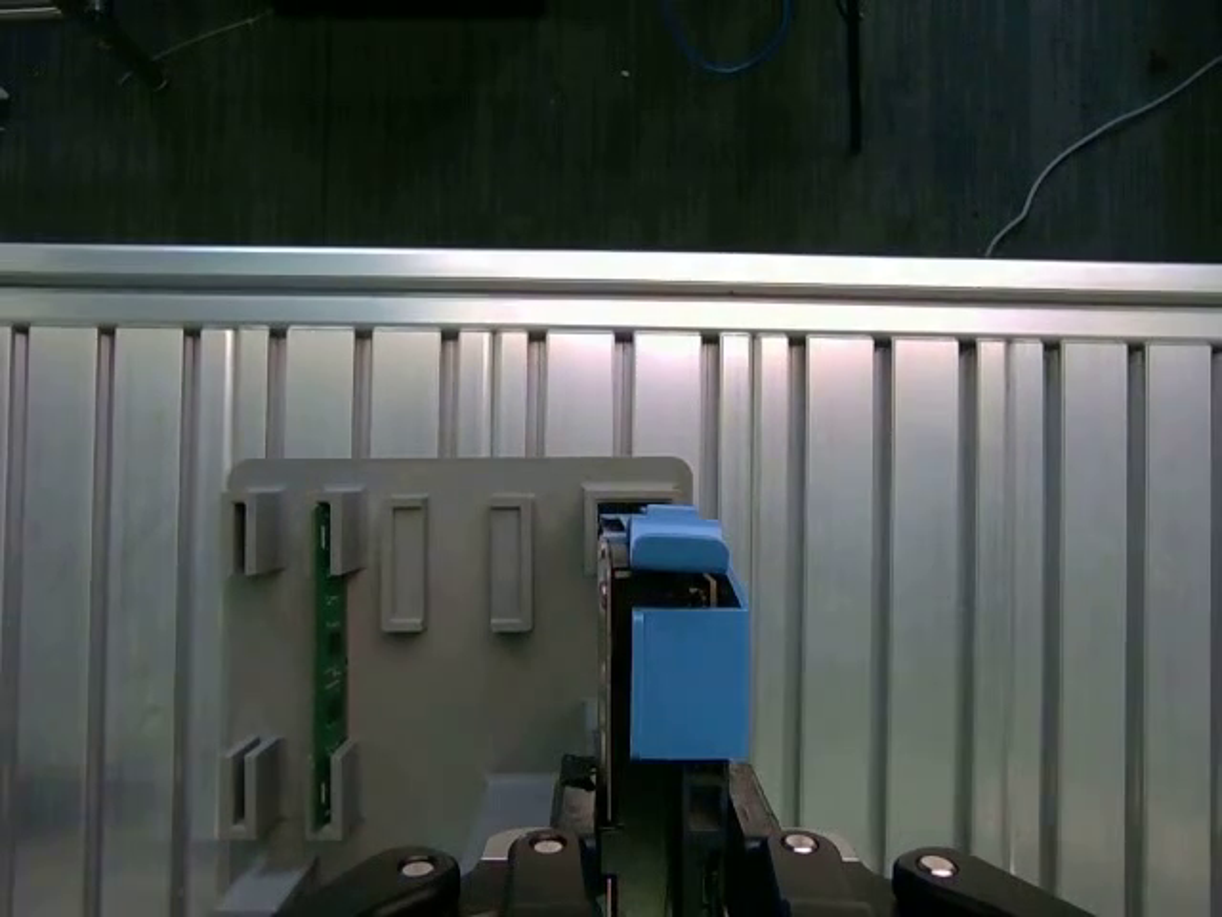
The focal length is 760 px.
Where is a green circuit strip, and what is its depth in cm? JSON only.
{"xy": [329, 587], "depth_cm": 31.6}
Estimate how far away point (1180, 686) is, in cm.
34.6
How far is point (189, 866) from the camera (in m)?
0.339
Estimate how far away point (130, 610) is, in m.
0.338
